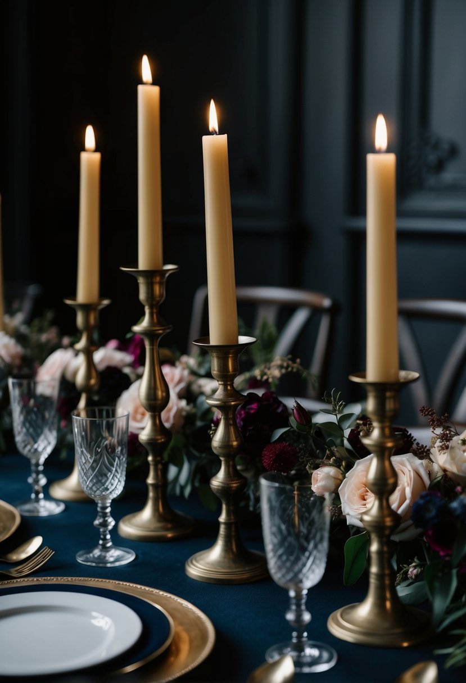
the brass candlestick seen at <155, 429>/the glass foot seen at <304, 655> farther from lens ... the brass candlestick
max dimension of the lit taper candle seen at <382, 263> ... 0.225 m
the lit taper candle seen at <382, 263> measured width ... 0.023 m
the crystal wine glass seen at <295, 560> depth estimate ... 1.107 m
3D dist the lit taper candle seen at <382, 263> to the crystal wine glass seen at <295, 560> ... 0.260 m
